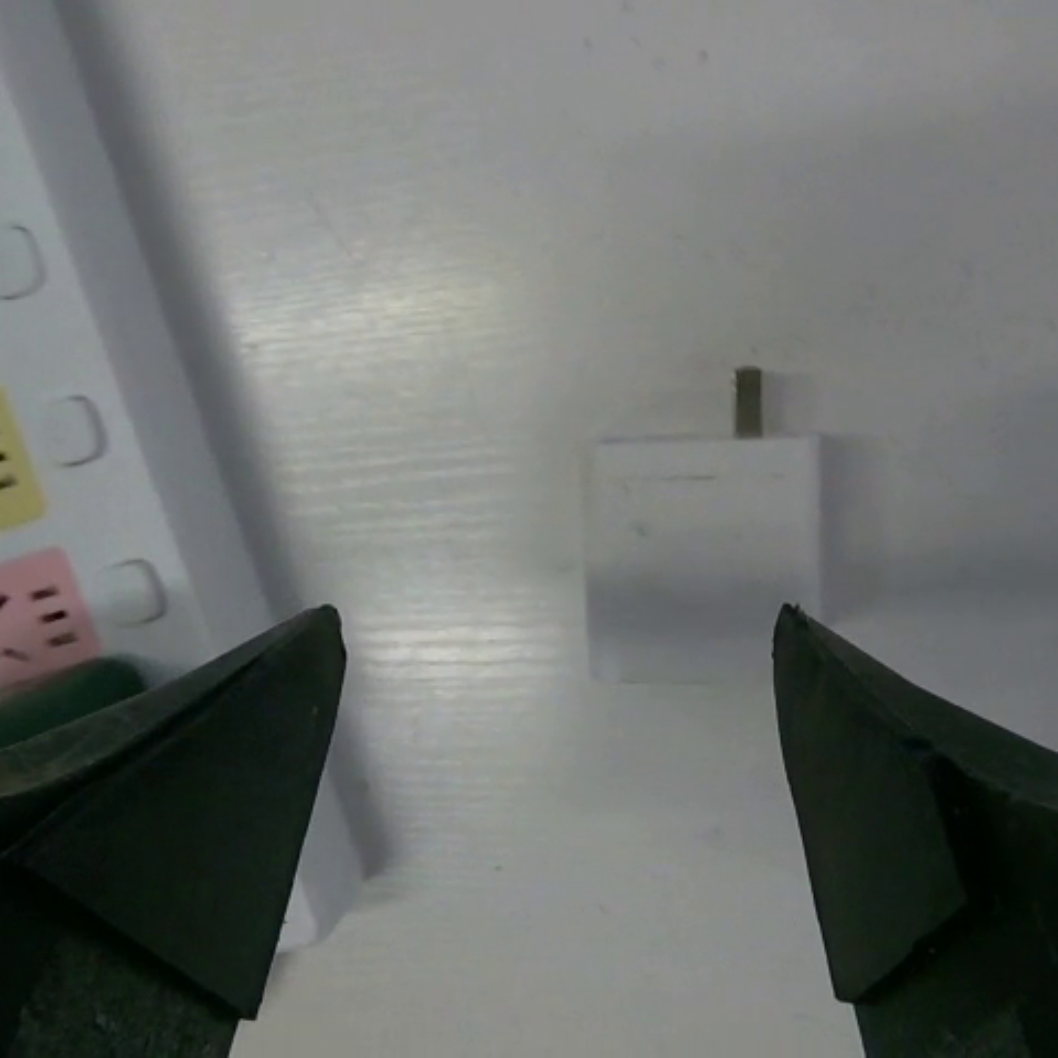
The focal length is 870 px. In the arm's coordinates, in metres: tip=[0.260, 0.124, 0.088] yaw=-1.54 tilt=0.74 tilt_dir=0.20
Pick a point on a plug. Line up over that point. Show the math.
Plug: at (702, 523)
Where the gripper would land: (597, 571)
Gap right in the image ≈ 0.023 m
Gap up in the image ≈ 0.011 m
Image right, in the arm's axes = (cos(yaw), sin(yaw)) = (cos(-1.54), sin(-1.54)) = (0.031, -1.000)
Image up, in the arm's axes = (-sin(yaw), cos(yaw)) = (1.000, 0.031)
Move = gap right × image right + gap up × image up = 0.023 × (0.031, -1.000) + 0.011 × (1.000, 0.031) = (0.012, -0.023) m
New position = tip + move = (0.260, 0.124) + (0.012, -0.023) = (0.272, 0.101) m
Length of the move = √(0.012² + (-0.023)²) = 0.026 m
Lined up already (within 0.02 m)? 0.026 ≥ 0.02, so no
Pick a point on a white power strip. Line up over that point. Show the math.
White power strip: at (49, 486)
Where the gripper would land: (597, 571)
Gap right in the image ≈ -0.136 m
Gap up in the image ≈ 0.018 m
Image right, in the arm's axes = (cos(yaw), sin(yaw)) = (cos(-1.54), sin(-1.54)) = (0.031, -1.000)
Image up, in the arm's axes = (-sin(yaw), cos(yaw)) = (1.000, 0.031)
Move = gap right × image right + gap up × image up = -0.136 × (0.031, -1.000) + 0.018 × (1.000, 0.031) = (0.014, 0.137) m
New position = tip + move = (0.260, 0.124) + (0.014, 0.137) = (0.274, 0.261) m
Length of the move = √(0.014² + 0.137²) = 0.138 m
Lined up already (within 0.02 m)? 0.138 ≥ 0.02, so no
